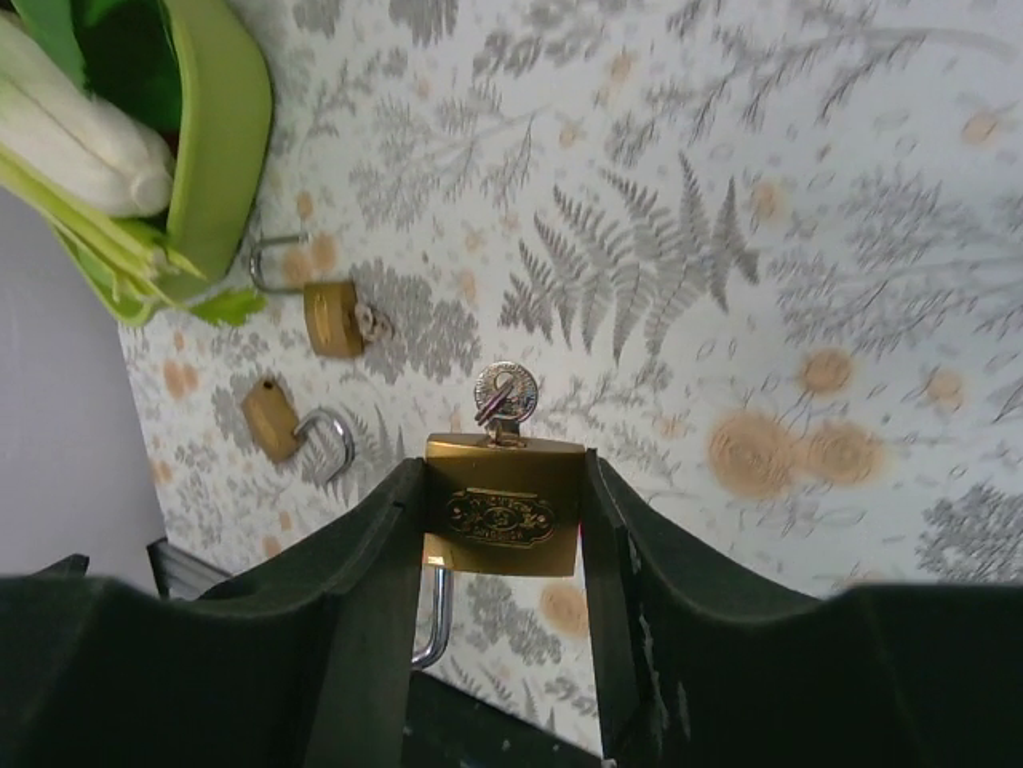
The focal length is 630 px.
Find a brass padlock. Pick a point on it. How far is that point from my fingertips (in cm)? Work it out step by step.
Where the fingertips would meet: at (506, 472), depth ≈ 14.9 cm
Brass padlock: at (502, 488), depth ≈ 14.2 cm
Forward = object depth - fingertip depth = 14.2 - 14.9 = -0.7 cm
Right of the fingertips ≈ -0.1 cm
Down from the fingertips ≈ 0.3 cm
Straight-line distance = sqrt(forward^2 + right^2 + down^2) = sqrt((-0.7)^2 + (-0.1)^2 + 0.3^2) = 0.8 cm
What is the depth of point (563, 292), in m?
0.35
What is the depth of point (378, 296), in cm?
44.5
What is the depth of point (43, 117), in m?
0.40
